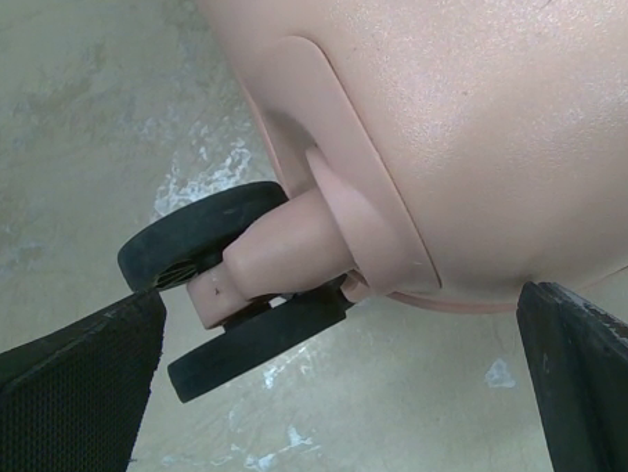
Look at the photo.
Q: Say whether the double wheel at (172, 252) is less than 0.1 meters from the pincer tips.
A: Yes.
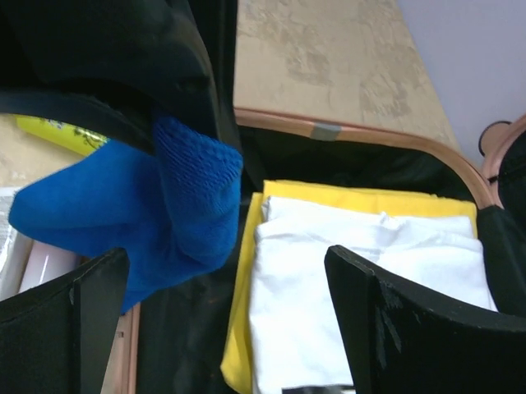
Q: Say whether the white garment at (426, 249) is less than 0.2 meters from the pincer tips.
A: No.
